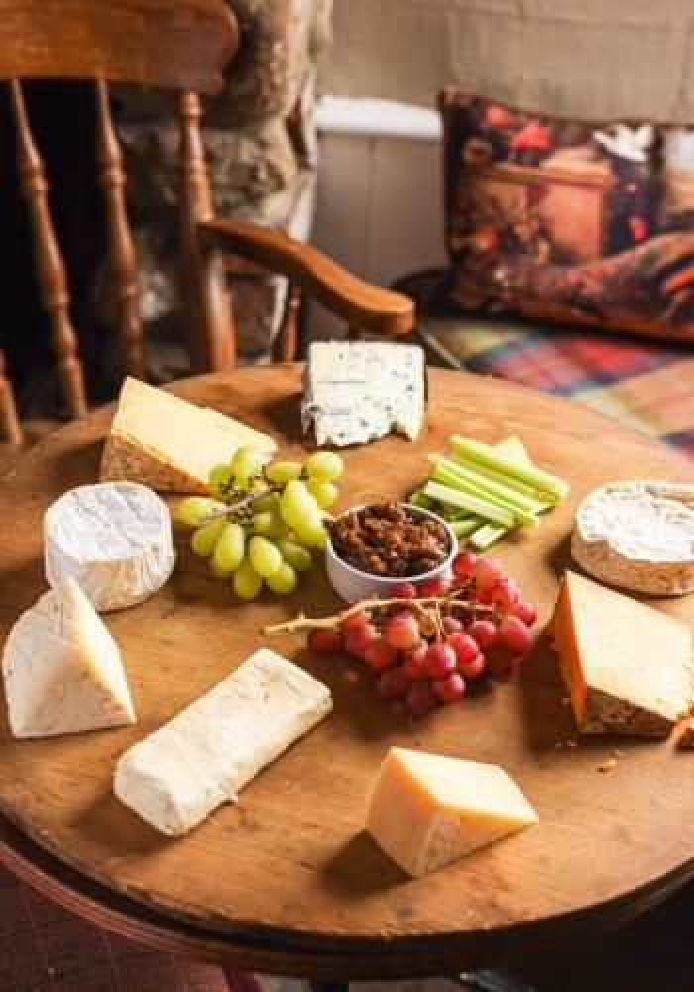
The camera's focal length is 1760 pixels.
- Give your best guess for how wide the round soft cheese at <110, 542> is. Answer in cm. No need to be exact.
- Approximately 9 centimeters
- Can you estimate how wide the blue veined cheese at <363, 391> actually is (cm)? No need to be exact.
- Approximately 9 centimeters
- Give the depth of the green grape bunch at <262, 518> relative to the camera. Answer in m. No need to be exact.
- Approximately 1.20 meters
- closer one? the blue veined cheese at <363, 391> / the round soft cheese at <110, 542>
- The round soft cheese
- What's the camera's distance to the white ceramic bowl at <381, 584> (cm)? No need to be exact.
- Approximately 115 centimeters
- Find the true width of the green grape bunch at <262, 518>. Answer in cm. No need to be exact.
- Approximately 11 centimeters
